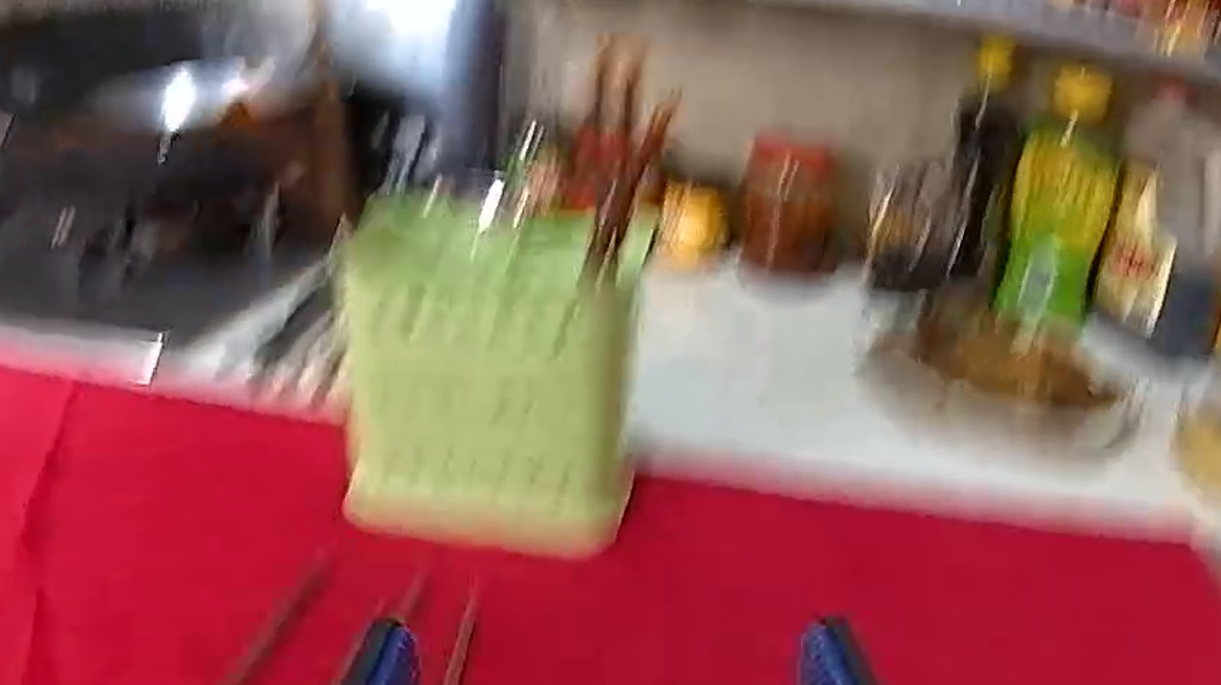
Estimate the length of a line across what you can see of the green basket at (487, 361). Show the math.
True size ~ 13.2 cm
Edges: (347, 371), (627, 382)
Size in pixels = sqrt((627 - 347)**2 + (382 - 371)**2) = 280 px
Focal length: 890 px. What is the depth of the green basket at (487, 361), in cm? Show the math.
Depth = focal length * true size / size in pixels = 890 * 13.2 / 280 = 42.0 cm
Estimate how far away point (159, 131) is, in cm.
59.0
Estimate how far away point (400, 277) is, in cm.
38.0
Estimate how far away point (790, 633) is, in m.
0.377
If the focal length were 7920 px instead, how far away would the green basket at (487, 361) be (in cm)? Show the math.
Depth = focal length * true size / size in pixels = 7920 * 13.2 / 280 = 373.4 cm
